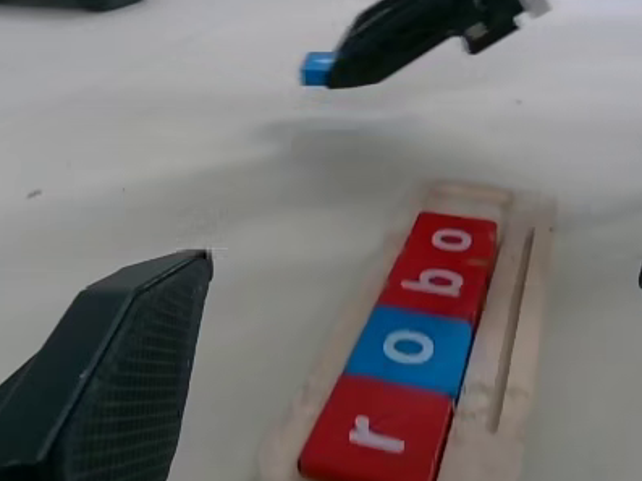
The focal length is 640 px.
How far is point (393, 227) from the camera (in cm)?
24.7
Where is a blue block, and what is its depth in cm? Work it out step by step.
Pixel: (406, 347)
Edges: (360, 335), (467, 363)
Apparent size = sqrt((467 - 360)**2 + (363 - 335)**2) = 111 px
Actual size ~ 3.0 cm
Depth = focal length * actual size / apparent size = 640 * 3.0 / 111 = 17.3 cm
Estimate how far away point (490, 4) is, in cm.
27.8
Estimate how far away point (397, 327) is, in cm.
18.2
